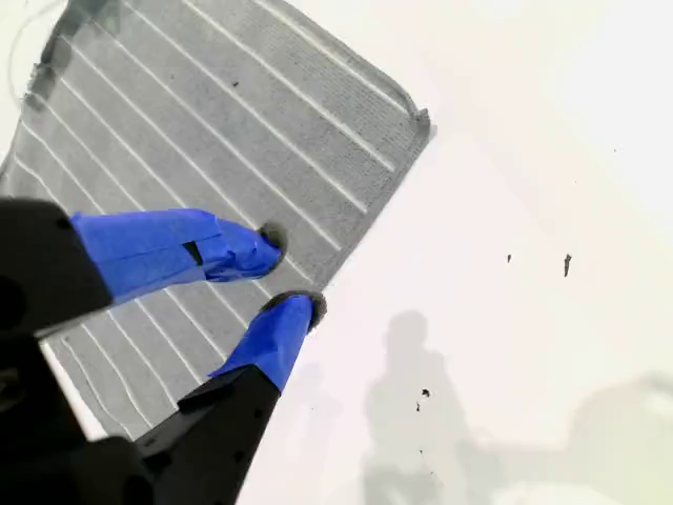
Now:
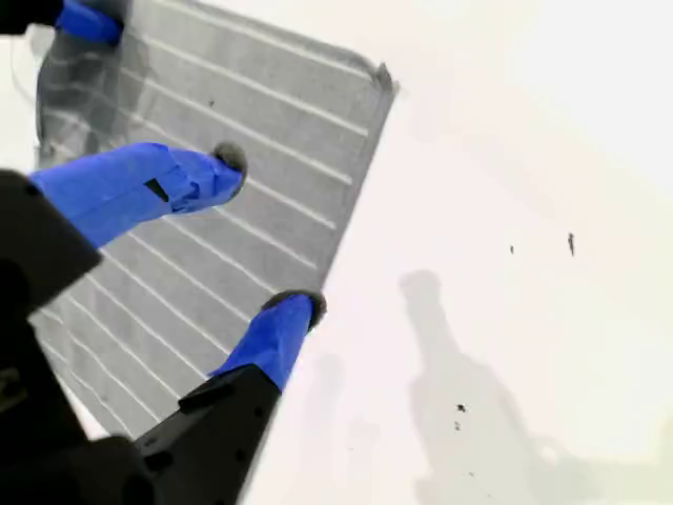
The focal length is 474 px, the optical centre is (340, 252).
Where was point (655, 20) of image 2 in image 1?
out of view
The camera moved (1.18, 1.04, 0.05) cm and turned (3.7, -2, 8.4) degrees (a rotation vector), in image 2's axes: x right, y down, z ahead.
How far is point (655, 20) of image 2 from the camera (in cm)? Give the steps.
Match in image 1: out of view, so can't triangulate
Estimated depth ~ 17.5 cm
